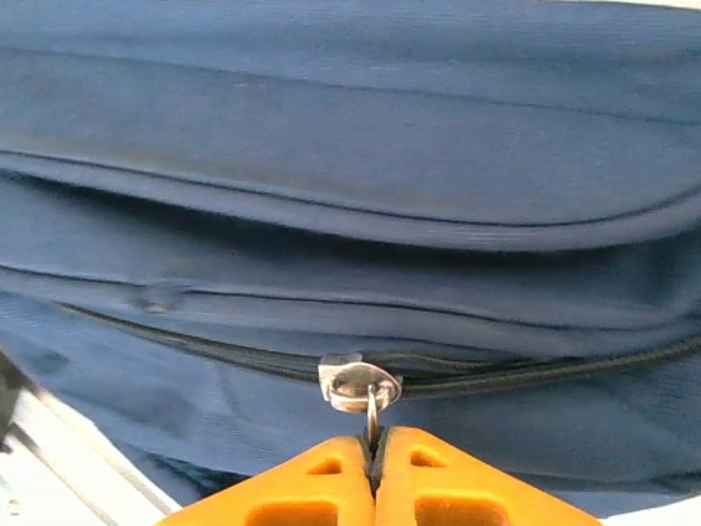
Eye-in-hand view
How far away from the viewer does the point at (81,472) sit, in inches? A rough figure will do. Relative to the camera, the point at (81,472) sits at a depth of 12 inches.
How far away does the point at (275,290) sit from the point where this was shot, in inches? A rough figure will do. The point at (275,290) sits 5 inches from the camera.
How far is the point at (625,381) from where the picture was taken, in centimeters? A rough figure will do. The distance between the lens and the point at (625,381) is 12 centimeters.
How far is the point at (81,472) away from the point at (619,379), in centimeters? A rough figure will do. The 3D distance between the point at (81,472) and the point at (619,379) comes to 28 centimeters.
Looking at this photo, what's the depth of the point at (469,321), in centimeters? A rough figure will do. The distance from the camera to the point at (469,321) is 12 centimeters.
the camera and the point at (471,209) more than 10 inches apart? no
